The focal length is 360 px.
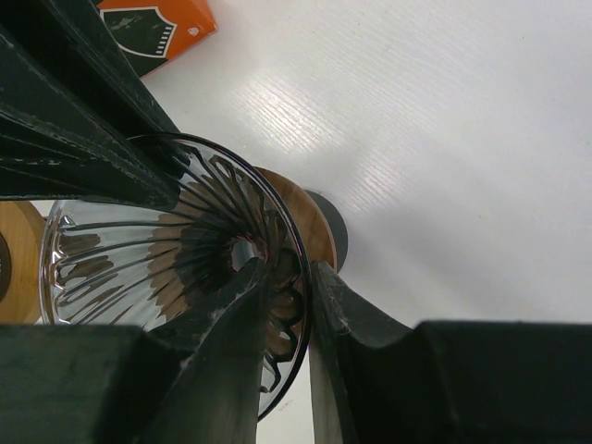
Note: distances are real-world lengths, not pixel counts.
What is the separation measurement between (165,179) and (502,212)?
0.261 m

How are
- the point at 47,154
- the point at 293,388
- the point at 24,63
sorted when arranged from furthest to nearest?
1. the point at 293,388
2. the point at 47,154
3. the point at 24,63

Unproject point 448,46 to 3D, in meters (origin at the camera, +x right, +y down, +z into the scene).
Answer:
(0.125, -0.139, 0.290)

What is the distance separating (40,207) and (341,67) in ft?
1.099

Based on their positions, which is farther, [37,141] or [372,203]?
[372,203]

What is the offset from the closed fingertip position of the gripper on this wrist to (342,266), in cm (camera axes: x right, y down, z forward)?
(4.5, 2.2, 16.3)

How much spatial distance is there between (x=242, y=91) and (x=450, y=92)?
0.178 meters

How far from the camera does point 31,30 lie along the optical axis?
0.093 m

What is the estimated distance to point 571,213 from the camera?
10.71 inches

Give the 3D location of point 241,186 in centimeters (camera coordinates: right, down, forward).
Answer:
(-2.3, -1.4, 15.9)

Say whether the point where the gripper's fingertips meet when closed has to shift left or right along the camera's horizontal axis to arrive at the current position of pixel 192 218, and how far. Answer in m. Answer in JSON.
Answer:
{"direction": "left", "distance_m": 0.048}

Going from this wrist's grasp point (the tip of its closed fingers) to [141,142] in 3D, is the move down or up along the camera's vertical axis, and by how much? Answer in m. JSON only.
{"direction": "up", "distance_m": 0.046}

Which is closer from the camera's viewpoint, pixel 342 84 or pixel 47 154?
pixel 47 154

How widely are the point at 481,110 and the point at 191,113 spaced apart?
0.830 feet

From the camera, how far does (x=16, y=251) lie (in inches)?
8.35

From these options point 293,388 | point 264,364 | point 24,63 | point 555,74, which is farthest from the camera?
point 293,388

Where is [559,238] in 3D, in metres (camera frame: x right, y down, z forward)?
(0.203, 0.015, 0.274)

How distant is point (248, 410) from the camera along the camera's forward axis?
0.264 ft

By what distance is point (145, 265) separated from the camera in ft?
0.567

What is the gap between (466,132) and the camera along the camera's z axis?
0.945 feet

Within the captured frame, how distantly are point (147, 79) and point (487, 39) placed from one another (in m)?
0.305

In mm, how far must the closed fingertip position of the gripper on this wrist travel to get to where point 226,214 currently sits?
51

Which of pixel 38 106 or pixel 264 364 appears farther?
pixel 264 364

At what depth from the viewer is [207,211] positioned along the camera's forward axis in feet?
0.595

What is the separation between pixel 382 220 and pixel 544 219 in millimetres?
122

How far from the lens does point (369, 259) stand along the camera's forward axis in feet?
1.007

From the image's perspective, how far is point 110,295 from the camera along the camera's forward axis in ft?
0.528
